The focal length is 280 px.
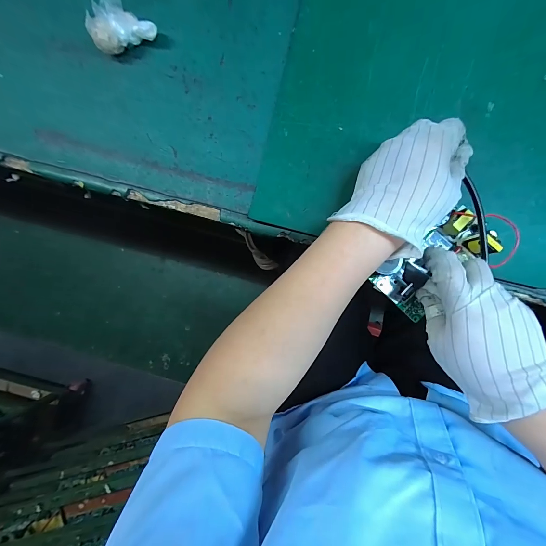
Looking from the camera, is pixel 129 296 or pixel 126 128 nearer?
pixel 126 128

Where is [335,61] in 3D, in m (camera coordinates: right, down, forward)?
(0.070, -0.236, 0.309)

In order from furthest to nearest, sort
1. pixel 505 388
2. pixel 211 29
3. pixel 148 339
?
pixel 148 339
pixel 211 29
pixel 505 388

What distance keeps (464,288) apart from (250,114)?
0.281 meters

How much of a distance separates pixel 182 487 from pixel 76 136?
1.246ft

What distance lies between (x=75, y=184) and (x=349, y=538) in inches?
16.55

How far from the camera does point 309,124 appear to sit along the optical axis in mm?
312

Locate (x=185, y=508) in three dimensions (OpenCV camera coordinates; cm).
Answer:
(-5.4, 14.6, 17.8)

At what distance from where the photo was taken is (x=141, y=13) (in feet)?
1.064

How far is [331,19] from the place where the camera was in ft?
1.007

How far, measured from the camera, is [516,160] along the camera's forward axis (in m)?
0.296

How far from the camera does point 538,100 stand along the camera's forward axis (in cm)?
28.9

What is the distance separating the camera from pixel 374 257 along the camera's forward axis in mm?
220

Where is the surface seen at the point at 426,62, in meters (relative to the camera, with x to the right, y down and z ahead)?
(0.169, -0.230, 0.300)

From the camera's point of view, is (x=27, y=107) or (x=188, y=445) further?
(x=27, y=107)

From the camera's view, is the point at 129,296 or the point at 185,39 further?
the point at 129,296

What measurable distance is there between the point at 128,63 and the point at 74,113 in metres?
0.087

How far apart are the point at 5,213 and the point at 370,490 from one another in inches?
61.47

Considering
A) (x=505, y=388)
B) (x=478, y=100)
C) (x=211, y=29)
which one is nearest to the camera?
(x=505, y=388)

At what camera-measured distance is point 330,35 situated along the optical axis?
0.308 meters

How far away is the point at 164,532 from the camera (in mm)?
169

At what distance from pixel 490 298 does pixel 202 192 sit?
296 mm

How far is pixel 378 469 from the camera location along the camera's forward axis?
0.206m
